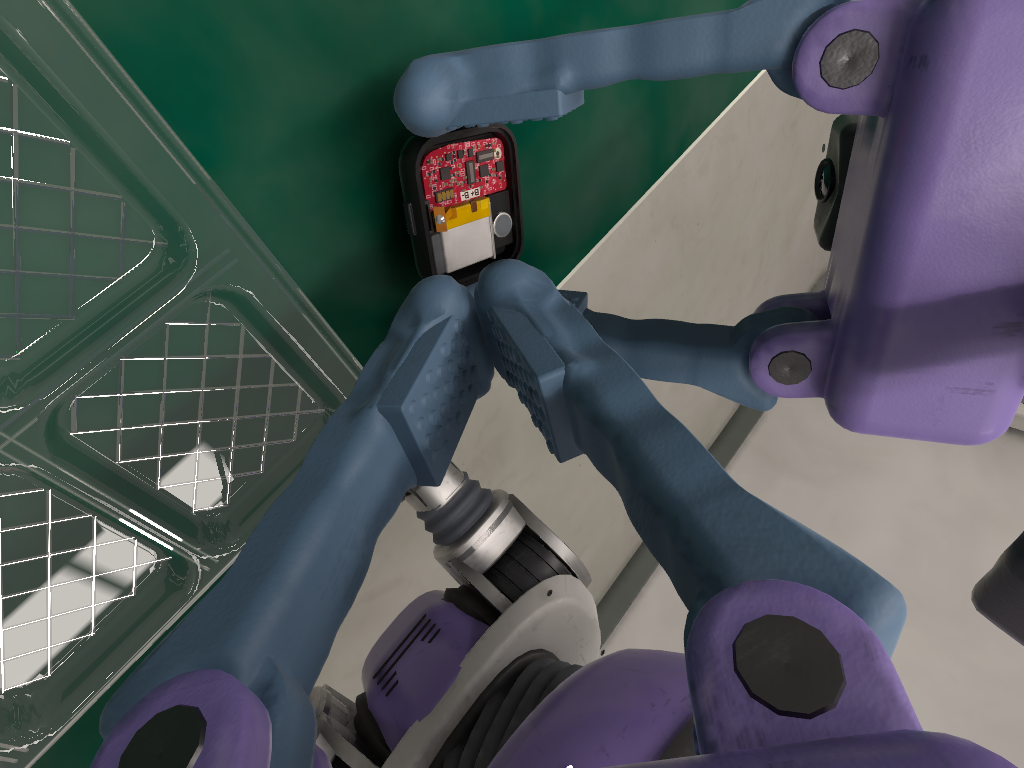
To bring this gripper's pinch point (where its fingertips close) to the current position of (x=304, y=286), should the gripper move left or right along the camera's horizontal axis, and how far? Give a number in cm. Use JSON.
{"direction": "left", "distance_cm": 5.1}

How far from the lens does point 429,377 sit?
10.6 centimetres

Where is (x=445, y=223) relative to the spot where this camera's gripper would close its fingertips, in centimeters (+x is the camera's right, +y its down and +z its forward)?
(-1.1, -2.7, 1.8)

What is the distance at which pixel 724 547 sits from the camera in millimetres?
66

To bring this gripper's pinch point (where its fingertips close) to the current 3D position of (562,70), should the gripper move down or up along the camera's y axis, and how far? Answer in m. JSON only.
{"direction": "up", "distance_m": 0.051}

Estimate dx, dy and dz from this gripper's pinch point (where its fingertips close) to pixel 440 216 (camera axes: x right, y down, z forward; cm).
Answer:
(-1.3, -2.9, 1.6)

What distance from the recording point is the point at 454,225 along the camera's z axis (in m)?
0.161

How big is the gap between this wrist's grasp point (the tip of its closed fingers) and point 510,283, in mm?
21

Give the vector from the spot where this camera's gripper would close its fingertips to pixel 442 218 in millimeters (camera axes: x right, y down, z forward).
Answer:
(-12, -28, 17)

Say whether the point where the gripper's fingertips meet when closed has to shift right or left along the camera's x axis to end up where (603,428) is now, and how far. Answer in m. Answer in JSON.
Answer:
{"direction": "right", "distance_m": 0.021}

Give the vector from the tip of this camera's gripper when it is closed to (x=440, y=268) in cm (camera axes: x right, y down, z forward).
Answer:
(-1.4, -1.8, 2.8)

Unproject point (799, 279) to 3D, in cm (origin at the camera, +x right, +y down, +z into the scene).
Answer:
(125.9, -45.8, 249.8)

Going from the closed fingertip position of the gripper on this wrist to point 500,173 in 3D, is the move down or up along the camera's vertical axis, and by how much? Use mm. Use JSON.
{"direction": "up", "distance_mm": 46}

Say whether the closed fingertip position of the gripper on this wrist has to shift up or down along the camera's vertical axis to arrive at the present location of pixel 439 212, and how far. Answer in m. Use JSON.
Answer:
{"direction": "up", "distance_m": 0.030}

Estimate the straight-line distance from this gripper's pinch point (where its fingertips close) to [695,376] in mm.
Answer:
57

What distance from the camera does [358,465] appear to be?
94 mm

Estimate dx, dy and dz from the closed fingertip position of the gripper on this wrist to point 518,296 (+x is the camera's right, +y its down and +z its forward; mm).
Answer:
(8, -2, -20)
